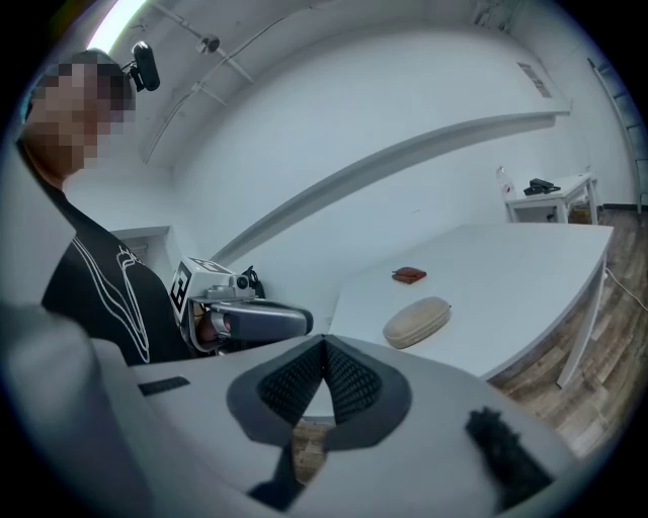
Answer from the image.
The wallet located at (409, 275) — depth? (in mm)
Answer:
about 580 millimetres
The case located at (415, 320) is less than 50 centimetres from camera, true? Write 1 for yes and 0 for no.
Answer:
1
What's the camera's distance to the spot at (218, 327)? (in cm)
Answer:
about 14 centimetres
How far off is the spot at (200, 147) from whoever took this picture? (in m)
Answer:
about 1.25 metres
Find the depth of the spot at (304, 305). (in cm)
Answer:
about 136 centimetres
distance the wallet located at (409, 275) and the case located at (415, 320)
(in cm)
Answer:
about 34 centimetres
